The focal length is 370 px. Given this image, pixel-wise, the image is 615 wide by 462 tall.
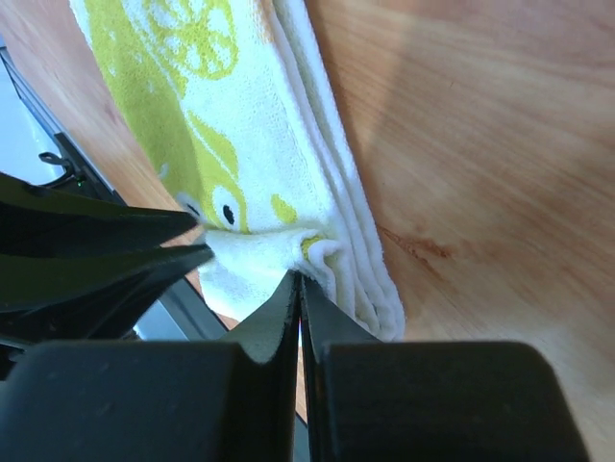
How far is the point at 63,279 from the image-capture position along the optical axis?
0.442 feet

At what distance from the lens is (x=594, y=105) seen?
2.51 inches

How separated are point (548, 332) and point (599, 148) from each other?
4.7cm

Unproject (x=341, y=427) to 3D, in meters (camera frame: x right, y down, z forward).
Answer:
(0.003, 0.016, 0.031)

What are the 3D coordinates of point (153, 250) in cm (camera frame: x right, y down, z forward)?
(-7.1, 1.0, 17.5)

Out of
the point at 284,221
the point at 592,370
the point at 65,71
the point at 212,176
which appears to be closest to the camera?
the point at 592,370

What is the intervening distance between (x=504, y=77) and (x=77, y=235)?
0.571ft

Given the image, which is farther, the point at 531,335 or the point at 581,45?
the point at 531,335

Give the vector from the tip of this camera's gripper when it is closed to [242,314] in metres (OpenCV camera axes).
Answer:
(-0.030, 0.023, 0.041)

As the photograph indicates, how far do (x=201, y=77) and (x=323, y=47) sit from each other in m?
0.05

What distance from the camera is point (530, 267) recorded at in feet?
0.28

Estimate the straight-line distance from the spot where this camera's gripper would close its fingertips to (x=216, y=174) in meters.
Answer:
0.06

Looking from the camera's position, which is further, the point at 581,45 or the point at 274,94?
the point at 274,94

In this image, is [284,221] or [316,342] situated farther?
[284,221]

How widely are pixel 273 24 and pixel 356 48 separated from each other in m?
0.02

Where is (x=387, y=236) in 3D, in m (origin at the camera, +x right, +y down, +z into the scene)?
(0.026, 0.002, 0.116)

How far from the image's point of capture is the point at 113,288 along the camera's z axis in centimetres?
16.8

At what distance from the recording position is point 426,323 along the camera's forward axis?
121 millimetres

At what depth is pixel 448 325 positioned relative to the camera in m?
0.11

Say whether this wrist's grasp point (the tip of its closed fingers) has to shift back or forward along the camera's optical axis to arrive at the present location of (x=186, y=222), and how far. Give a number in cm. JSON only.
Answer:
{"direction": "forward", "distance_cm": 5.8}

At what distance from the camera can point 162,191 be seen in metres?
0.26

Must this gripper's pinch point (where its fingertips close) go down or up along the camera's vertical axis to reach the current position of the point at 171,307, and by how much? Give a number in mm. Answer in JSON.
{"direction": "down", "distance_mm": 65}

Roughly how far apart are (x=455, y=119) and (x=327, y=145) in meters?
0.04

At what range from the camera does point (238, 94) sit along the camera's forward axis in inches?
4.66

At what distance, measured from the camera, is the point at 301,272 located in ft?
0.44

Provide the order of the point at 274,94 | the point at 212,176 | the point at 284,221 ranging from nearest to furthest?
the point at 274,94, the point at 284,221, the point at 212,176
